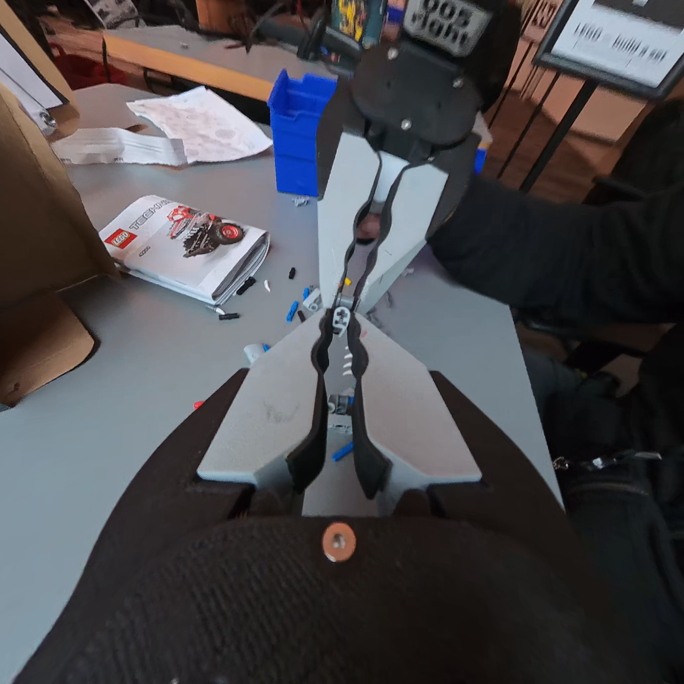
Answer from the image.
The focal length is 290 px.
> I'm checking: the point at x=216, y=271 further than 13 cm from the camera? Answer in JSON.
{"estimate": true}
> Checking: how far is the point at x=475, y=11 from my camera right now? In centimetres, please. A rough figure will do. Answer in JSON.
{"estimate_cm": 13}
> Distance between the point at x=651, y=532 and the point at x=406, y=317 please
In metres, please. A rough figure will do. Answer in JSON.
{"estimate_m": 0.25}
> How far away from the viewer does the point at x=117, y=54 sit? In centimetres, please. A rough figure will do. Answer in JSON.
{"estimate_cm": 54}
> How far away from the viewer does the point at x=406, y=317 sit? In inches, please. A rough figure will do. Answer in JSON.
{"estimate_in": 12}
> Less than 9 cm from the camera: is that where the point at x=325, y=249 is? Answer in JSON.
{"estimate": false}
